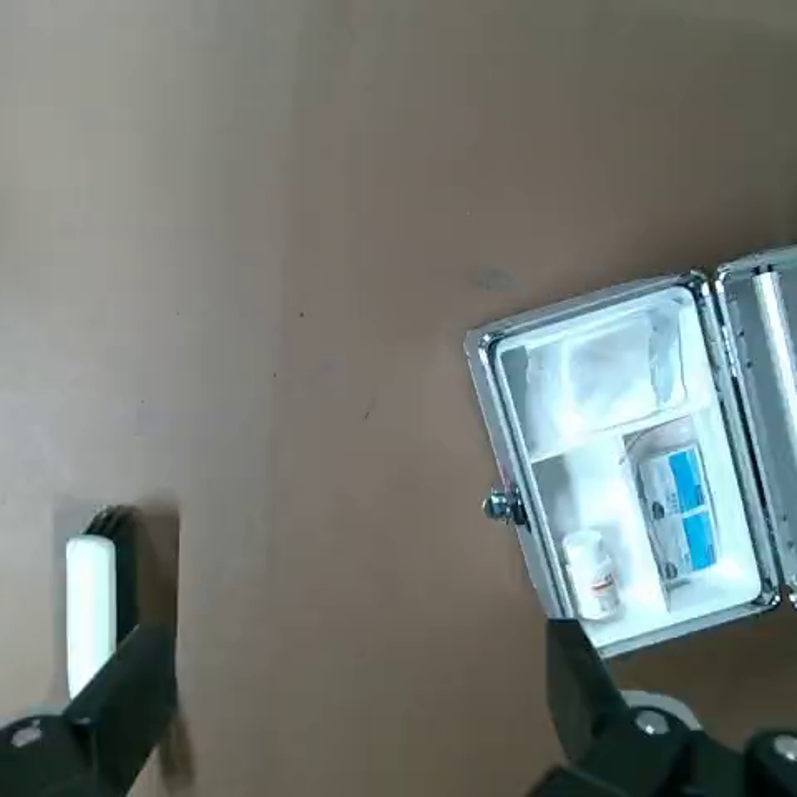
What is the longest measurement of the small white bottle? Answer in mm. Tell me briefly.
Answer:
It's about 63mm long.
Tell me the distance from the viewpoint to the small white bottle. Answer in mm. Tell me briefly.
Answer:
I'd say 464mm.
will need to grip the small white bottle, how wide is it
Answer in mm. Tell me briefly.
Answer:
It measures about 31mm.
